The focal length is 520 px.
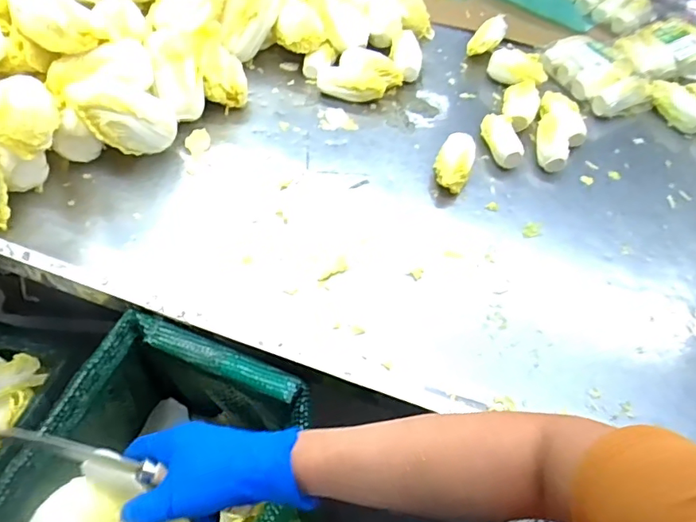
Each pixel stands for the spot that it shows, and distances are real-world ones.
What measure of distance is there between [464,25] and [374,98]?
1.128 ft

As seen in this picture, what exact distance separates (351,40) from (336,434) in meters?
0.745

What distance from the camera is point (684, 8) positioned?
107.3 centimetres

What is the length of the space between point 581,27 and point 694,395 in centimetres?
74.6

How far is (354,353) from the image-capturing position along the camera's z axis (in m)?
0.615

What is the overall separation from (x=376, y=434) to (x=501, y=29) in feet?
2.869

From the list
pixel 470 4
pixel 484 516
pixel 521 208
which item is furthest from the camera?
pixel 470 4

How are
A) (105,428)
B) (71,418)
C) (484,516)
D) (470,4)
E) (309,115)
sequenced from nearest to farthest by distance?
(484,516) < (71,418) < (105,428) < (309,115) < (470,4)

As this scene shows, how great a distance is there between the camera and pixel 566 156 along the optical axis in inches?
31.62

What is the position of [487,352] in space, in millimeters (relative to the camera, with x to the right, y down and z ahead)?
(171, 111, 639)

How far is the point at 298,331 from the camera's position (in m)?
0.607

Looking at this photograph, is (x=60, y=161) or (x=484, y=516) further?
(x=60, y=161)

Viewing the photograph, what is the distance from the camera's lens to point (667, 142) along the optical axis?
0.870 meters

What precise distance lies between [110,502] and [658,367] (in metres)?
0.625

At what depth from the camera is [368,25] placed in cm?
93.5

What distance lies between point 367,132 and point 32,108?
0.469 meters

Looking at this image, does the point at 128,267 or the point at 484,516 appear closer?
the point at 484,516

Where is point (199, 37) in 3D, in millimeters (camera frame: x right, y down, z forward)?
(-224, -336, 788)

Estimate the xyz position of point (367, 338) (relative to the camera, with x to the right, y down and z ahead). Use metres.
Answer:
(0.023, 0.094, 0.631)

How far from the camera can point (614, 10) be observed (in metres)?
1.042

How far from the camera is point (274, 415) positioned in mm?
585

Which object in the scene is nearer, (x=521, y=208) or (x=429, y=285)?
(x=429, y=285)

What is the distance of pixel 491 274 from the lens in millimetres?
707
